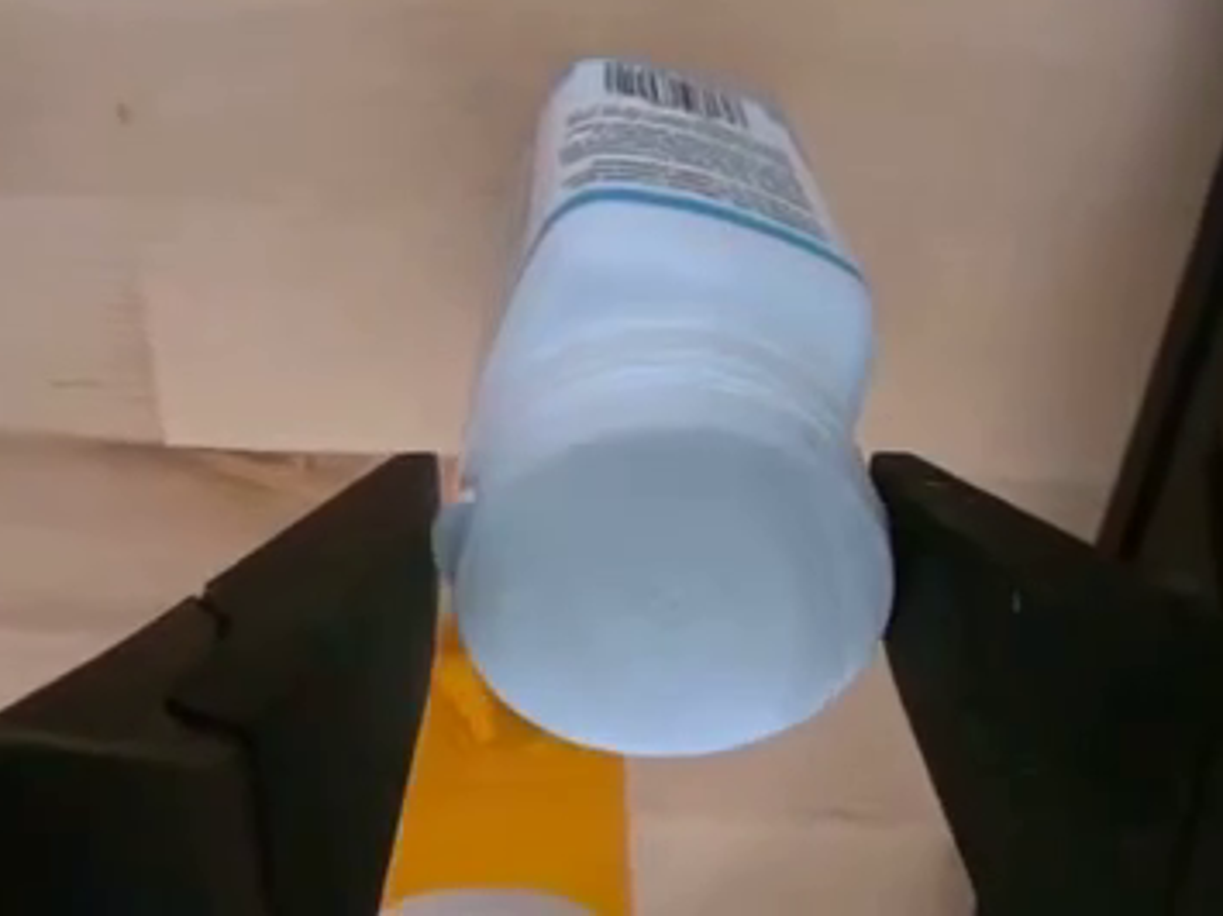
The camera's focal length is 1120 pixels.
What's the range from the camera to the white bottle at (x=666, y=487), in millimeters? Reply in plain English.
The camera sees the white bottle at (x=666, y=487) at a depth of 95 millimeters.
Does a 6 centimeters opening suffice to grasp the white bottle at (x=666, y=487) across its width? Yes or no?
Yes
